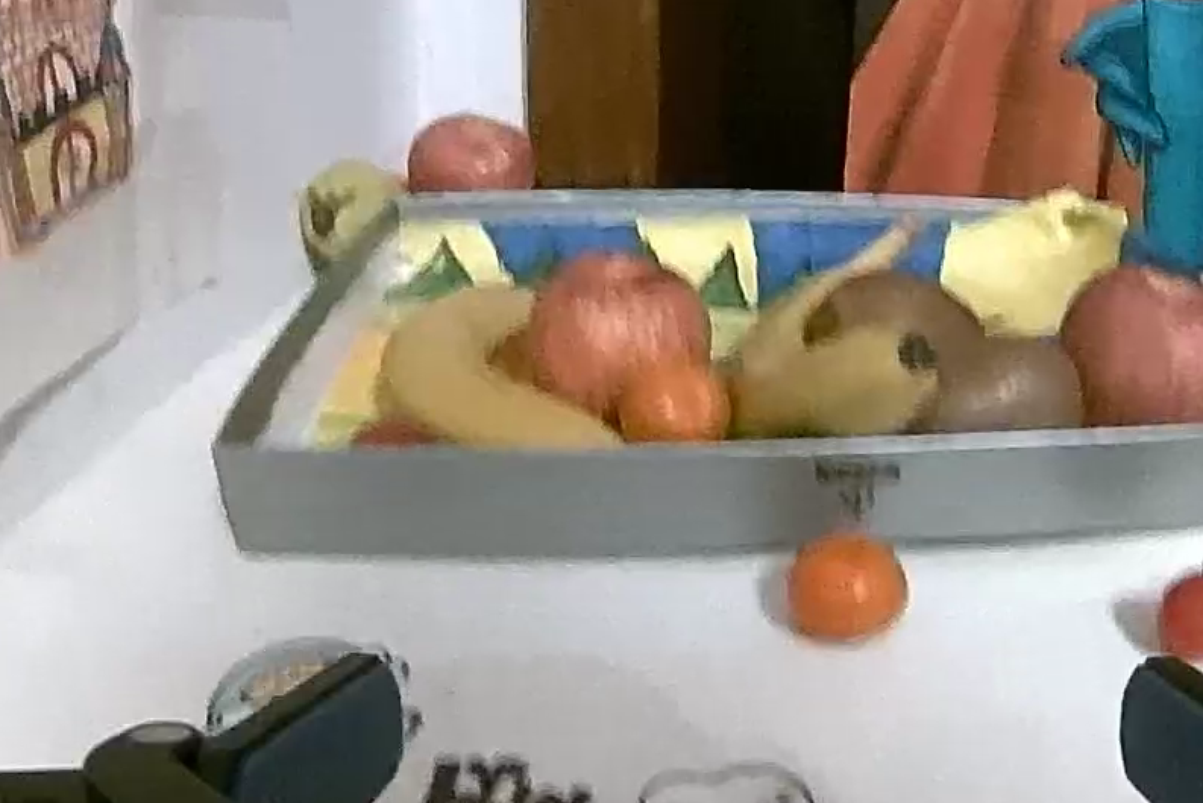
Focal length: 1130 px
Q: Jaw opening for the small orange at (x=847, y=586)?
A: 0.033m.
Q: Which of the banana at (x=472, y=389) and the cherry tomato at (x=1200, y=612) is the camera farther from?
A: The banana.
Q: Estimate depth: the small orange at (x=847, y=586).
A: 0.283m.
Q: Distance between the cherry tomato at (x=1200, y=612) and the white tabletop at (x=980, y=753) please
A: 0.074m.
